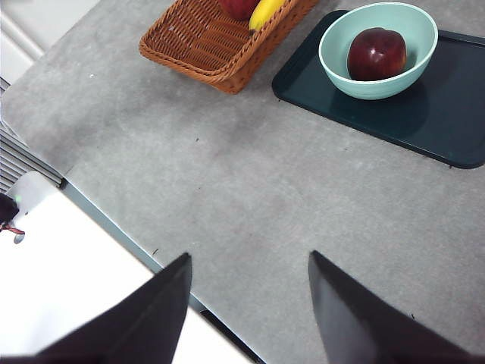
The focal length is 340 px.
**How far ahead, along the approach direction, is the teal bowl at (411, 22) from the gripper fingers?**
31.4 centimeters.

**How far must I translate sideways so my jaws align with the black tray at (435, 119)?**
19.7 centimeters right.

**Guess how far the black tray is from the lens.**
36.3 centimeters.

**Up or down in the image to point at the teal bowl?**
Up.

